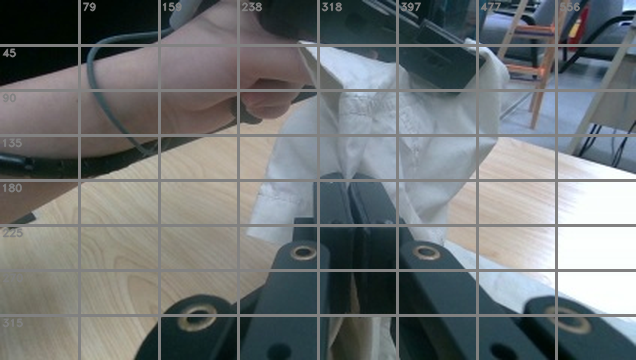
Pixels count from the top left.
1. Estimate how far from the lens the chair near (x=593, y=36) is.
about 284.6 cm
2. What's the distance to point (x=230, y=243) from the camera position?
about 28.4 cm
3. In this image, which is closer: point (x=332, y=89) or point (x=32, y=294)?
point (x=332, y=89)
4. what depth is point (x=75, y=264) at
about 26.3 cm
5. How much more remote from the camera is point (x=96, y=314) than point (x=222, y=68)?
about 5.7 cm
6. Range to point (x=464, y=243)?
about 28.6 cm
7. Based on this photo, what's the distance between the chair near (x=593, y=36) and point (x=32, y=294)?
about 394.2 cm
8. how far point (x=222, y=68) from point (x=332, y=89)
about 7.2 cm
